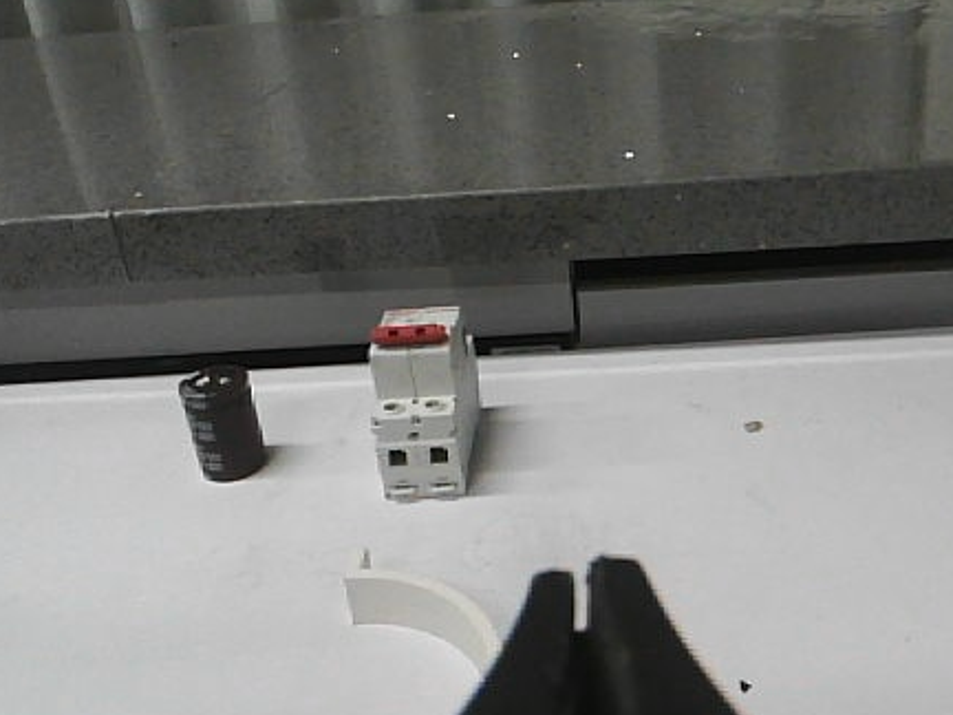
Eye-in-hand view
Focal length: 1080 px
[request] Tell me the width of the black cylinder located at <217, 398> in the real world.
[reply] Around 2.8 cm, I'd say.
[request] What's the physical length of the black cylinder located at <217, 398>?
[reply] Somewhere around 5.3 cm.
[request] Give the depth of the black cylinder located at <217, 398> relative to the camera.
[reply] Somewhere near 48.3 cm.
